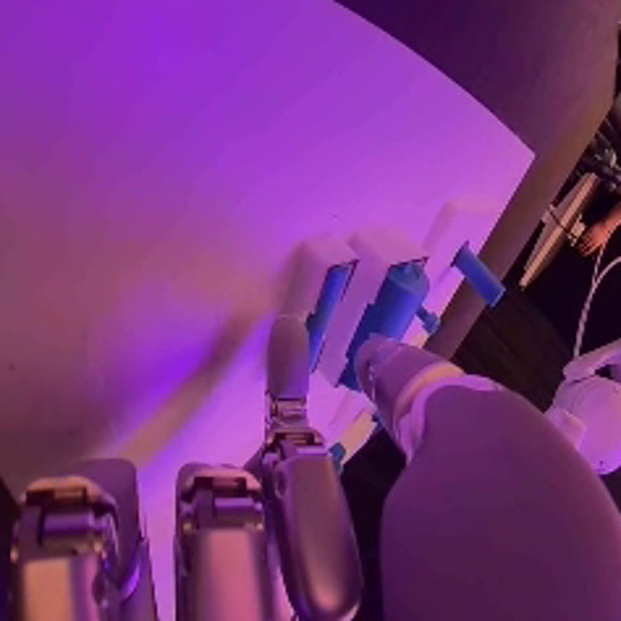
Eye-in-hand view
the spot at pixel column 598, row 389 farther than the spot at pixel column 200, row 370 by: 0.16 meters
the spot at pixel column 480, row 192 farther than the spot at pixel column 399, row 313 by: 0.08 meters
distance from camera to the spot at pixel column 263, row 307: 0.13 meters
